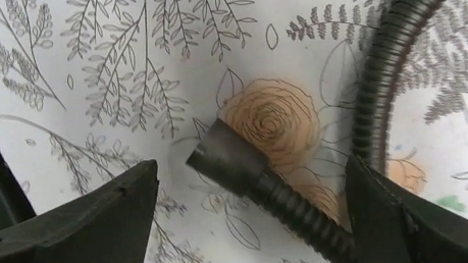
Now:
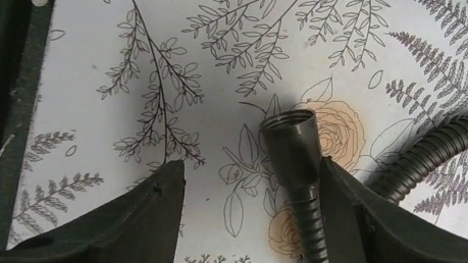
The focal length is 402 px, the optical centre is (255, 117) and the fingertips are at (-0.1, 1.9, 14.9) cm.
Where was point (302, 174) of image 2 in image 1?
[240, 180]
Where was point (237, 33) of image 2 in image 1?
[126, 96]
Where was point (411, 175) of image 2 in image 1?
[380, 92]
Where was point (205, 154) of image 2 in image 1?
[180, 200]
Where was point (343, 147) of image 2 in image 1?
[292, 117]
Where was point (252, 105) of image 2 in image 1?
[183, 139]
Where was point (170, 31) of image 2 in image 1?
[83, 131]
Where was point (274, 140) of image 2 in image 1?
[197, 165]
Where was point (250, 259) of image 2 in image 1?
[288, 260]
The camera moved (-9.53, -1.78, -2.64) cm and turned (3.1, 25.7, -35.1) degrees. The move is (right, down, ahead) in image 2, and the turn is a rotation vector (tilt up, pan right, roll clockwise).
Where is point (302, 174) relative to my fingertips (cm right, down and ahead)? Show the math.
Same point in image 1: (240, 180)
Lens distortion: small
Without the rotation = (240, 180) rotated by (-3.1, -25.7, 35.1) degrees = (5, 129)
Parallax in x = 5 - 302 = -297 px
Pixels from centre = 5 - 255 = -250 px
Depth = (focal length * move right - pixels from centre * move ahead) / parallax = (402 * (-9.53) - (-250) * (-2.64)) / (-297) = (-3831.06 - 660) / (-297) = -4491.06 / (-297) = 15.1 cm
Right of the camera = (x - centre x) * depth / focal length = (302 - 255) * 15.1 / 402 = 1.8 cm
Down from the camera = (y - centre y) * depth / focal length = (174 - 117) * 15.1 / 402 = 2.1 cm
Offset = (right, down, depth) - fingertips = (1.8, 2.1, 15.1) - (-0.1, 1.9, 14.9) = (1.9, 0.2, 0.2) cm
If I closed now, would that point be between the fingertips? yes
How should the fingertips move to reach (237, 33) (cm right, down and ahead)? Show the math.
Same point in image 1: (126, 96)
Lens distortion: small
Without the rotation = (126, 96) rotated by (-3.1, -25.7, 35.1) degrees = (-65, -40)
Parallax in x = -65 - 237 = -302 px
Pixels from centre = -65 - 255 = -320 px
Depth = (focal length * move right - pixels from centre * move ahead) / parallax = (402 * (-9.53) - (-320) * (-2.64)) / (-302) = (-3831.06 - 844.8) / (-302) = -4675.86 / (-302) = 15.5 cm
Right of the camera = (x - centre x) * depth / focal length = (237 - 255) * 15.5 / 402 = -0.7 cm
Down from the camera = (y - centre y) * depth / focal length = (33 - 117) * 15.5 / 402 = -3.2 cm
Offset = (right, down, depth) - fingertips = (-0.7, -3.2, 15.5) - (-0.1, 1.9, 14.9) = (-0.6, -5.1, 0.6) cm
If I closed now, would that point be between the fingertips? no
